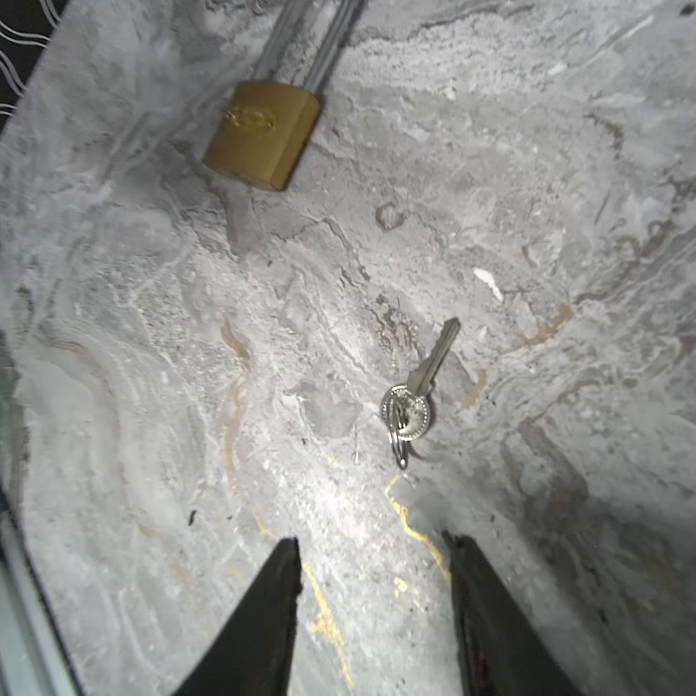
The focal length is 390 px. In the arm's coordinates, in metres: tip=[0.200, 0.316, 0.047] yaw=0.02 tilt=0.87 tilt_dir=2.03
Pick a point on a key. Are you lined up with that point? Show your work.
Key: at (416, 392)
Where the gripper would land if lowered straight down: (424, 533)
Error right in the image ≈ 0.000 m
Error up in the image ≈ 0.043 m
Image right, in the arm's axes = (cos(yaw), sin(yaw)) = (cos(0.02), sin(0.02)) = (1.000, 0.020)
Image up, in the arm's axes = (-sin(yaw), cos(yaw)) = (-0.020, 1.000)
Move = error right × image right + error up × image up = 0.000 × (1.000, 0.020) + 0.043 × (-0.020, 1.000) = (-0.001, 0.043) m
Target = tip + move = (0.200, 0.316) + (-0.001, 0.043) = (0.199, 0.359) m
Length of the move = √((-0.001)² + 0.043²) = 0.043 m
Lined up (within 0.02 m)? 0.043 ≥ 0.02, so no
